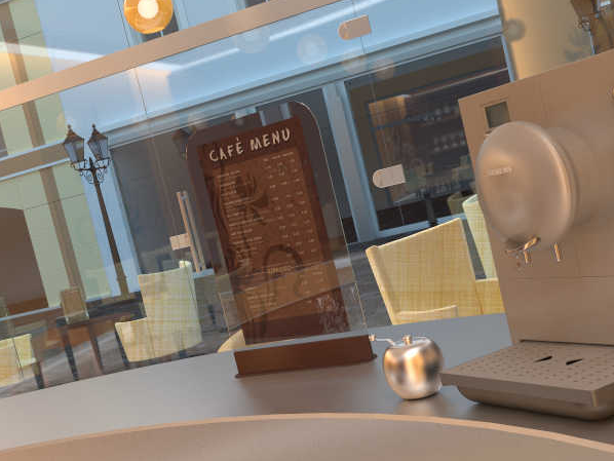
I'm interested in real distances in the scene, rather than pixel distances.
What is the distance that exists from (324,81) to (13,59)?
8.00 feet

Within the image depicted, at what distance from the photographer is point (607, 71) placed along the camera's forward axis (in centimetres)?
91

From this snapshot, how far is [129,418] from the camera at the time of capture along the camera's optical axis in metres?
1.38

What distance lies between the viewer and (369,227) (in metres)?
6.24

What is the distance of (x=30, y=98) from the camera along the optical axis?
269 inches

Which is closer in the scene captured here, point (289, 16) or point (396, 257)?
point (396, 257)

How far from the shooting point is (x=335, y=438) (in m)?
1.14

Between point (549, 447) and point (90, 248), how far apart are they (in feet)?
20.5

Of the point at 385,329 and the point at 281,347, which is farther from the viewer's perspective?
the point at 385,329

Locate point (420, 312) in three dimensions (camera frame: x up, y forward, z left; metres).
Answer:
(-0.39, 4.33, -0.53)

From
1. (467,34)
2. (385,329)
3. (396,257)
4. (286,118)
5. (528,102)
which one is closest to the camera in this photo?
(528,102)

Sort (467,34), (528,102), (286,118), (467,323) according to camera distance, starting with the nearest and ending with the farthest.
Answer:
1. (528,102)
2. (286,118)
3. (467,323)
4. (467,34)

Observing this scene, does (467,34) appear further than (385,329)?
Yes

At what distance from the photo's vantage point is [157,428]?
1.30 metres

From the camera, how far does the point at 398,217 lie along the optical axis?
618 cm

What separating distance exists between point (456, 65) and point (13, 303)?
3.83m

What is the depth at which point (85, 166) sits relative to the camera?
6.78 m

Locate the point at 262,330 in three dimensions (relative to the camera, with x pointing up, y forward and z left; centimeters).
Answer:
(-17, 150, 7)

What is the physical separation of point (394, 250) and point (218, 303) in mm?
2156

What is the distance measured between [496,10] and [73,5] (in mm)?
2998

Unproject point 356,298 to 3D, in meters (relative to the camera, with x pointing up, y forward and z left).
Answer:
(-0.10, 1.41, -0.08)

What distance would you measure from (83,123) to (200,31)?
3.76 feet

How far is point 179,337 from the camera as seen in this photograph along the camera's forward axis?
6.73 metres
